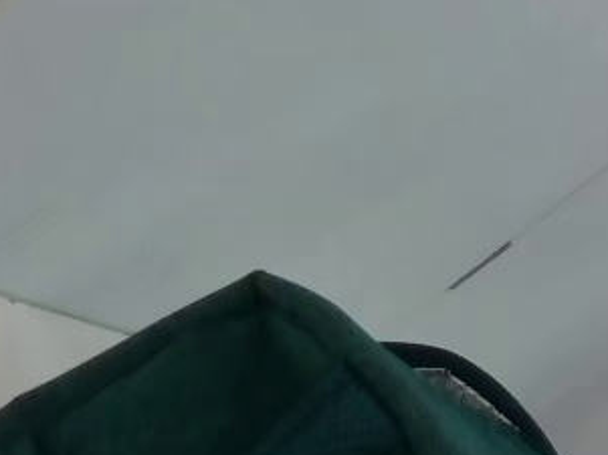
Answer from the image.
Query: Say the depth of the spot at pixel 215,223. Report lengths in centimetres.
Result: 53.7 cm.
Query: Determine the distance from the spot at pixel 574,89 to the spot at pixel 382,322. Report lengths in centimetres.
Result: 17.9 cm.
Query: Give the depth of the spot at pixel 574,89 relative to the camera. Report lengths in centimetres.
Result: 58.2 cm.
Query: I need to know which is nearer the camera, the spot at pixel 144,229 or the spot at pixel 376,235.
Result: The spot at pixel 144,229.
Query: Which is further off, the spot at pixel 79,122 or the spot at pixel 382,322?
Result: The spot at pixel 382,322.
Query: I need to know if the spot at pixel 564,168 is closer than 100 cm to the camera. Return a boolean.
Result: True
